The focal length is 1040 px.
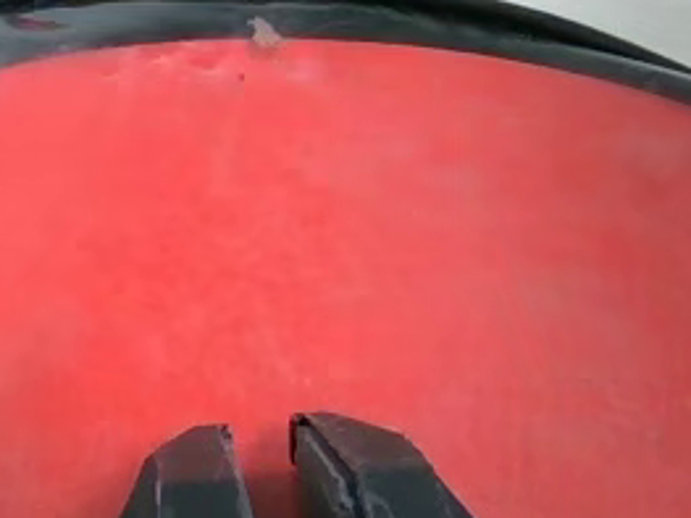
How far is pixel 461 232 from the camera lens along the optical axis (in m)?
0.13

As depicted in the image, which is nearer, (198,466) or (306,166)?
(198,466)

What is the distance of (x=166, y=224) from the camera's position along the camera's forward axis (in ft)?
0.43

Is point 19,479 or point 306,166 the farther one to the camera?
point 306,166

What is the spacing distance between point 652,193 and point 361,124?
3.8 cm

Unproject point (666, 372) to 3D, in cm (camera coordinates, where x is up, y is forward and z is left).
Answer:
(-1.3, 12.0, -3.5)

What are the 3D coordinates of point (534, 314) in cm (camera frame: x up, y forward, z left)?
(-0.7, 12.4, -2.1)

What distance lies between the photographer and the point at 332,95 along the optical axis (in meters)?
0.15

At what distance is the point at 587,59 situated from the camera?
0.15 meters

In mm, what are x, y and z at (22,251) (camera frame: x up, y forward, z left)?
(1, 125, 40)

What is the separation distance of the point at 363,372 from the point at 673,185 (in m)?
0.05

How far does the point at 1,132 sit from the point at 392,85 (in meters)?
0.05

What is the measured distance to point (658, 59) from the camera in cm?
17.1

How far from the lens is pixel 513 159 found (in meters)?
0.14

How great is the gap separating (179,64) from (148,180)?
2.3 cm

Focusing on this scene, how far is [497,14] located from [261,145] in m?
0.04

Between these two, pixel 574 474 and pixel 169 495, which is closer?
pixel 169 495

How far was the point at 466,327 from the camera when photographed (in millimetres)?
123

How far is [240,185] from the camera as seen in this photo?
0.14 meters

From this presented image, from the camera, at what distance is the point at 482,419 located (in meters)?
0.12

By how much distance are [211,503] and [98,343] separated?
0.142ft
